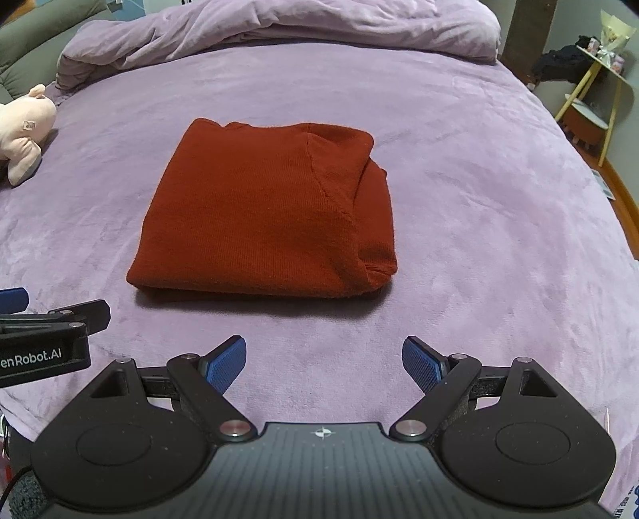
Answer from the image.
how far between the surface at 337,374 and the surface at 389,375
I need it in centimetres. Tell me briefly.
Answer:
Straight-line distance, the surface at 337,374 to the surface at 389,375: 4 centimetres.
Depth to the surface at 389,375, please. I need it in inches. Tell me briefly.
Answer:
The distance between the lens and the surface at 389,375 is 9 inches.
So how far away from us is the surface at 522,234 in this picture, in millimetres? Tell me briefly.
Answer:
The distance from the camera to the surface at 522,234 is 296 millimetres.
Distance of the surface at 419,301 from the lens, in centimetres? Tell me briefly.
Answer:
The range from the camera to the surface at 419,301 is 25 centimetres.
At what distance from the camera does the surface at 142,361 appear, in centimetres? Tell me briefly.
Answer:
Relative to the camera, the surface at 142,361 sits at a depth of 22 centimetres.
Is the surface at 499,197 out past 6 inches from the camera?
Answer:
Yes.
